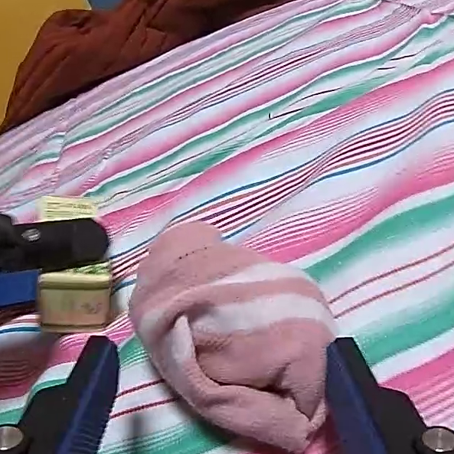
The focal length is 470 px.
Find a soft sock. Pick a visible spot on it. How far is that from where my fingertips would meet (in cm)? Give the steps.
Where the fingertips would meet: at (220, 351), depth ≈ 12.9 cm
Soft sock: at (239, 336), depth ≈ 13.6 cm
Forward = object depth - fingertip depth = 13.6 - 12.9 = 0.7 cm
Right of the fingertips ≈ 0.6 cm
Down from the fingertips ≈ -0.3 cm
Distance = √(forward² + right² + down²) = √(0.7² + 0.6² + (-0.3)²) = 1.0 cm
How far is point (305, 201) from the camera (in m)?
0.222
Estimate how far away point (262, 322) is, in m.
0.136
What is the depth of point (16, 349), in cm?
21.2
